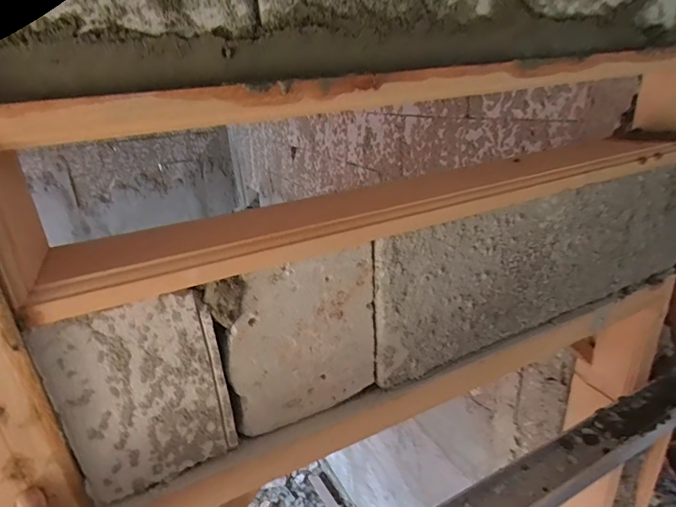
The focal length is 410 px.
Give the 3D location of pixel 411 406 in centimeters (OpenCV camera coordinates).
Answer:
(8.8, 18.5, 50.4)

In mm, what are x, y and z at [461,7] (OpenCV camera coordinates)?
(111, -222, 379)

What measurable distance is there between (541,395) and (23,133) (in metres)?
1.141

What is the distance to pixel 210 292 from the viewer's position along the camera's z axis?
0.359 meters

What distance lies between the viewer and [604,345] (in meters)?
0.806

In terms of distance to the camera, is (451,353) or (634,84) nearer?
(451,353)

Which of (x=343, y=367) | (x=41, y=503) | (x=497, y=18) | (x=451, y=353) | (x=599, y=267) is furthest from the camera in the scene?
(x=599, y=267)

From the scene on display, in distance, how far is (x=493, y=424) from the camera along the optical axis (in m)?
1.225

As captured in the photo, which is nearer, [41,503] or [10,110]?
[10,110]

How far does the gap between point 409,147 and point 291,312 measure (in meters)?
0.995

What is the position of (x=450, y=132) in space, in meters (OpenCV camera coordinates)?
(0.297, -0.322, 1.114)

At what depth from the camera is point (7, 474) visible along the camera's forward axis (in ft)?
0.988

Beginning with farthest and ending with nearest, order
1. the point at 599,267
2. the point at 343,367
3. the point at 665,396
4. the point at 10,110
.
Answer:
the point at 665,396, the point at 599,267, the point at 343,367, the point at 10,110

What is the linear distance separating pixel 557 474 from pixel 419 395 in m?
0.326

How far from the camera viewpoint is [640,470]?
0.962m

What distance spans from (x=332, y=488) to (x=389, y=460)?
86.9cm

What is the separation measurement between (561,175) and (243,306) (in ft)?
1.301

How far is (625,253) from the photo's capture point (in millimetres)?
628

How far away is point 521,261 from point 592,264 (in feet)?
0.493

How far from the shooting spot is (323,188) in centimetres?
186.2

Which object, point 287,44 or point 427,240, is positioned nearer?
point 287,44

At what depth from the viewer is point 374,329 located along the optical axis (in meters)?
0.460

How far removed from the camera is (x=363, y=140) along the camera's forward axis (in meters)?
1.487
